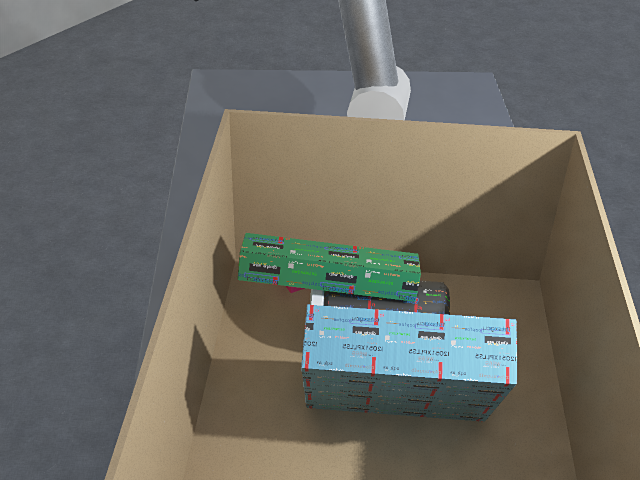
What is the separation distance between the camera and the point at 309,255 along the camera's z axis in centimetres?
91.2

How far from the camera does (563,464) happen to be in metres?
0.87

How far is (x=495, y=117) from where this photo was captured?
4.623ft

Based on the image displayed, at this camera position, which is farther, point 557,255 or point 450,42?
point 450,42

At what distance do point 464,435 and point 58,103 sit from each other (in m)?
2.41

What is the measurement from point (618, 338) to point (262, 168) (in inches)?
17.89

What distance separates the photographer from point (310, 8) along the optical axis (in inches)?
142.86

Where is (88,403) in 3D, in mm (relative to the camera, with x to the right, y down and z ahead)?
(-519, 367, 1921)

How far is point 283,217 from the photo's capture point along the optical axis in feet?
3.46

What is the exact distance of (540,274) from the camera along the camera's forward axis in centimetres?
108.1

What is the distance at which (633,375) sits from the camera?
0.70m

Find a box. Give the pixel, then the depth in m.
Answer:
(407, 362), 0.759 m

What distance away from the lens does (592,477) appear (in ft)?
2.62

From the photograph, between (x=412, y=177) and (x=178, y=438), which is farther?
(x=412, y=177)

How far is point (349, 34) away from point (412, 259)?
32.9 cm

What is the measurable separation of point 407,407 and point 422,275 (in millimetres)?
253

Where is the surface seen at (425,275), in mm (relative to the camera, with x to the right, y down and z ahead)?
(134, 45, 1089)

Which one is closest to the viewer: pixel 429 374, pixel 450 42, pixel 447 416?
pixel 429 374
